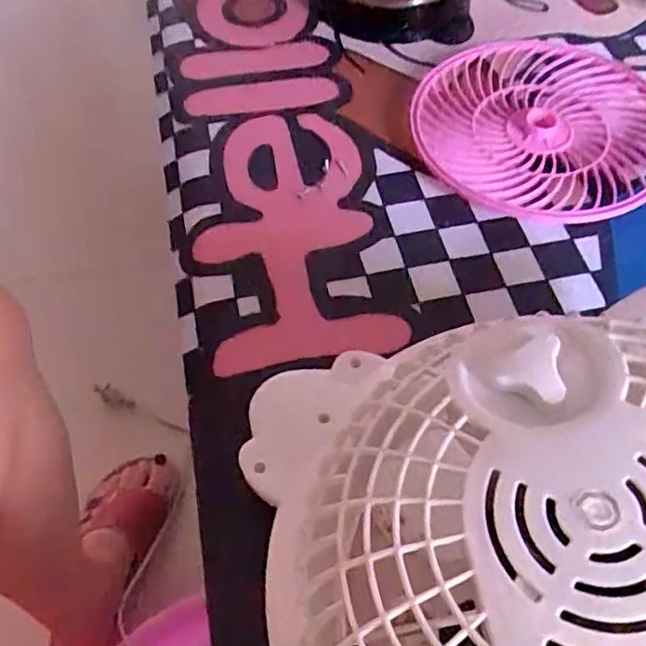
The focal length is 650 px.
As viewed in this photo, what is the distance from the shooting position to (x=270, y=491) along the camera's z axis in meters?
0.310

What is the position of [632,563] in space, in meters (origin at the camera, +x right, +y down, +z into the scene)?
(0.083, 0.064, 0.172)

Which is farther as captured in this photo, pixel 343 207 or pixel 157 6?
pixel 157 6

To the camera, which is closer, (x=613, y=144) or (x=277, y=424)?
(x=277, y=424)

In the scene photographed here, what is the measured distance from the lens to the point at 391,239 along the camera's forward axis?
0.423 metres

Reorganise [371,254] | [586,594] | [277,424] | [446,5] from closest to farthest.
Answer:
[586,594] → [277,424] → [371,254] → [446,5]

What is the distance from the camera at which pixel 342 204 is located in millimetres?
442

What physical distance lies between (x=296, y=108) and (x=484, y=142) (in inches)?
5.73

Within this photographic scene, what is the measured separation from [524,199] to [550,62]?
5.64 inches

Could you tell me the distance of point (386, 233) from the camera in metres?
0.430

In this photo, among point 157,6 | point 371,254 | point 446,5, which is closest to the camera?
point 371,254

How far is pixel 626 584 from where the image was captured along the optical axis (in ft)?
0.558

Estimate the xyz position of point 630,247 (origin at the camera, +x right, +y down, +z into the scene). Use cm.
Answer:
(19.8, -4.9, 41.6)

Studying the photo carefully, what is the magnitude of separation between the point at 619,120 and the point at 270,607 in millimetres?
407

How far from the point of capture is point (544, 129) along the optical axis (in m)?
0.462

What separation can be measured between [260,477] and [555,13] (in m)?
0.497

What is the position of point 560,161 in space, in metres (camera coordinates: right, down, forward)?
(0.166, -0.113, 0.451)

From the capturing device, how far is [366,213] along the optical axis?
0.438 metres

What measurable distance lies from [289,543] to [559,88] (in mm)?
388

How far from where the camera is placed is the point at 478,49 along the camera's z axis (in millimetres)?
511

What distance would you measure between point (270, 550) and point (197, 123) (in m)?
0.332

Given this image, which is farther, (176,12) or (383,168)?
(176,12)

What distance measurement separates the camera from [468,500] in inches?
7.55
